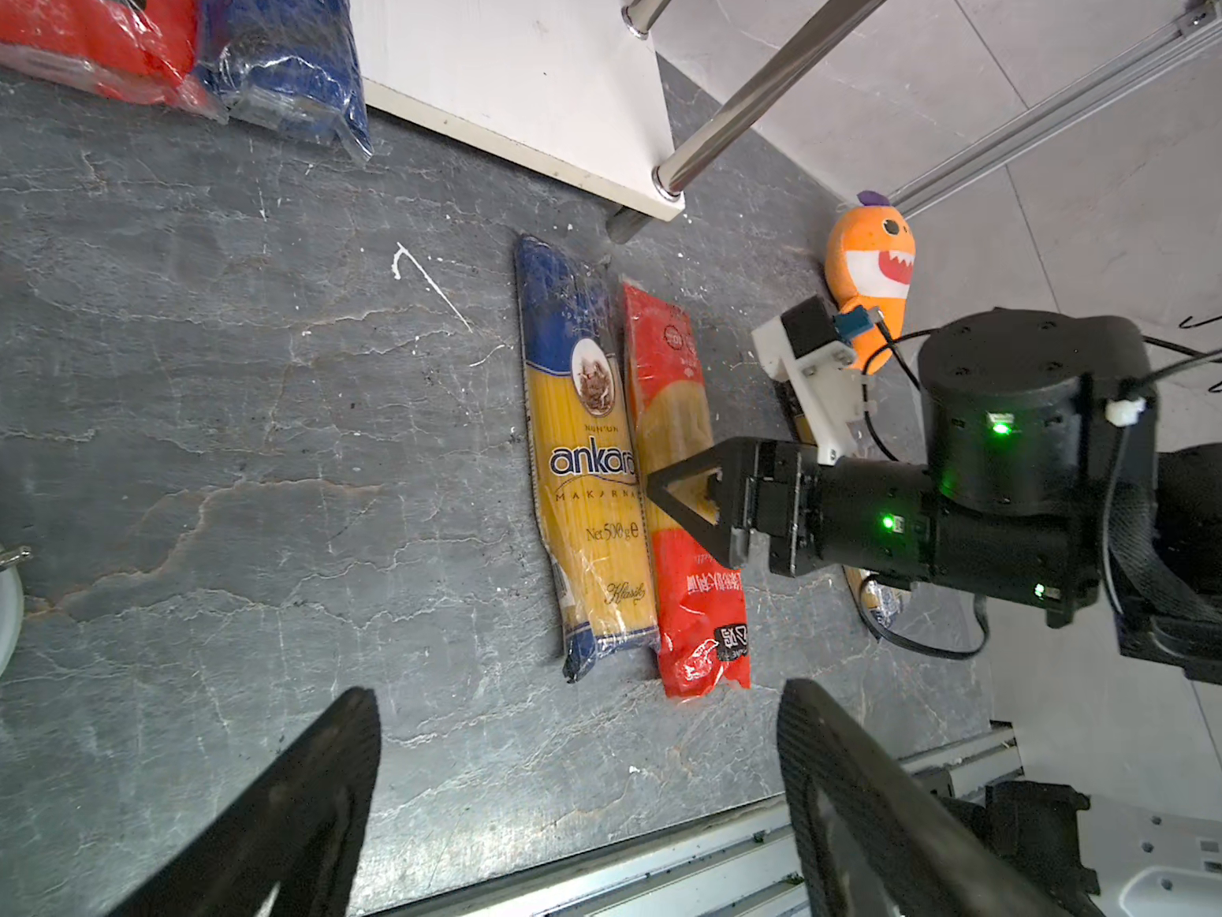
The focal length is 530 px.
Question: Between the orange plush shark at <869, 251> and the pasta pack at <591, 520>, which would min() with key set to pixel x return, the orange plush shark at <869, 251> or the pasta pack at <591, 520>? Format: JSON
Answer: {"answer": "the pasta pack"}

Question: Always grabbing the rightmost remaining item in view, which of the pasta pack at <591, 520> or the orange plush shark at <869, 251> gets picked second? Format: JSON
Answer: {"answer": "the pasta pack"}

